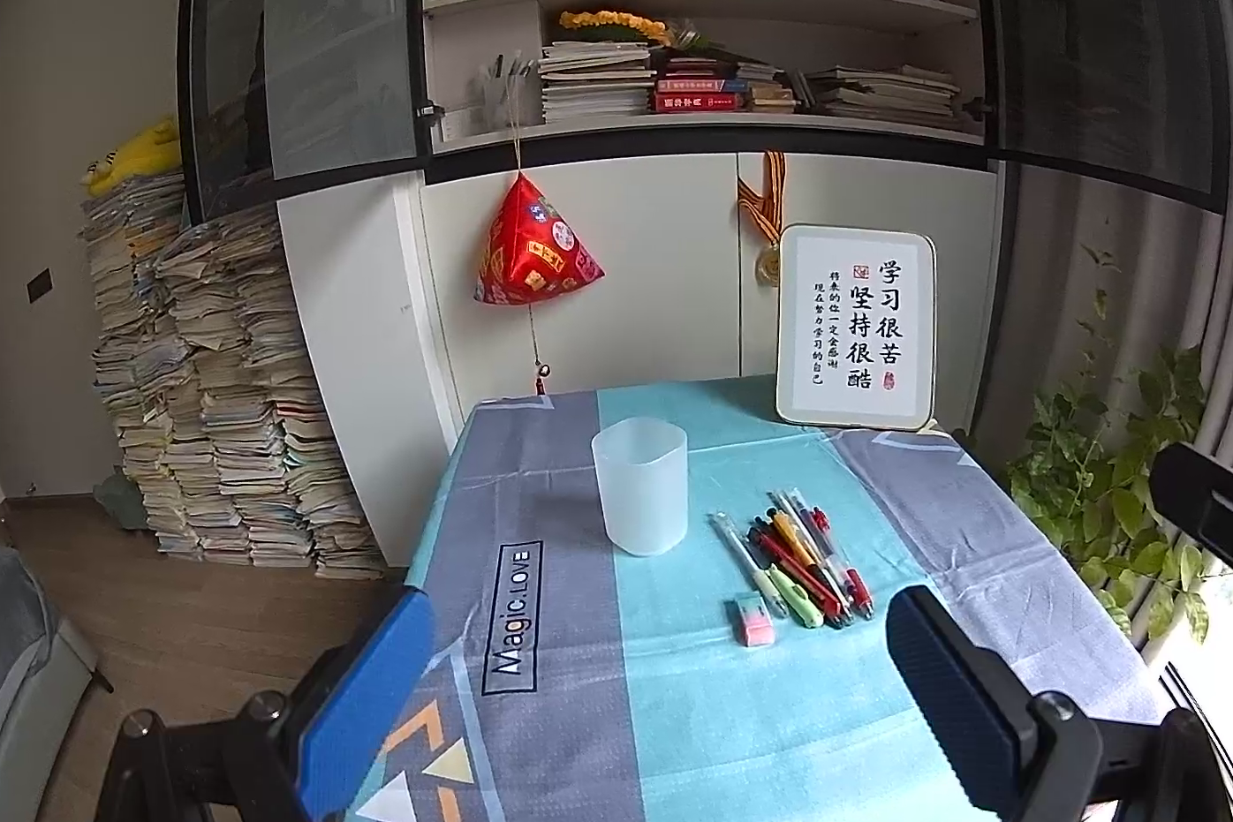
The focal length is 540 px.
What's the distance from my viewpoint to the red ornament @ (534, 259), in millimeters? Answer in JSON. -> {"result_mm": 698}
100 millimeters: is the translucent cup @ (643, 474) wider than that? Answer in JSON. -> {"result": false}
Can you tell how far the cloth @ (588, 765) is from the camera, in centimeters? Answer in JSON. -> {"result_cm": 28}
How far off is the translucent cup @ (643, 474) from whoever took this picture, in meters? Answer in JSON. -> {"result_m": 0.41}
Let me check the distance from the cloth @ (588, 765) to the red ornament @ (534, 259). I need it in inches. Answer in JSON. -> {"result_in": 24}
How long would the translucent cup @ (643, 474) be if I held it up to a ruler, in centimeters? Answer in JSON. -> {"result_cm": 12}
